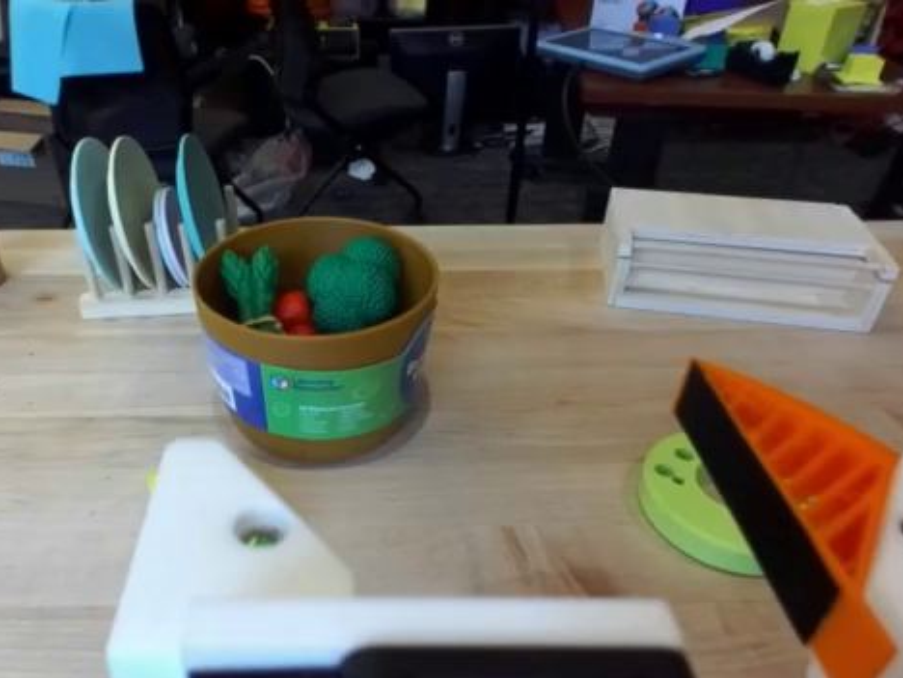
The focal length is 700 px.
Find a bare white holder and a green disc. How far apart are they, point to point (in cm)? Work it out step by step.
Bare white holder: at (132, 302), depth ≈ 53.8 cm
Green disc: at (689, 514), depth ≈ 35.4 cm
Offset across the image ≈ 36.0 cm
Depth offset = 53.8 − 35.4 = 18.4 cm
Straight-line distance = √(offset across the image² + depth offset²) = √(36.0² + 18.4²) = 40.4 cm
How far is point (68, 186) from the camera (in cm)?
261.4
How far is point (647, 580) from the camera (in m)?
0.345
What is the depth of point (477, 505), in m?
0.385
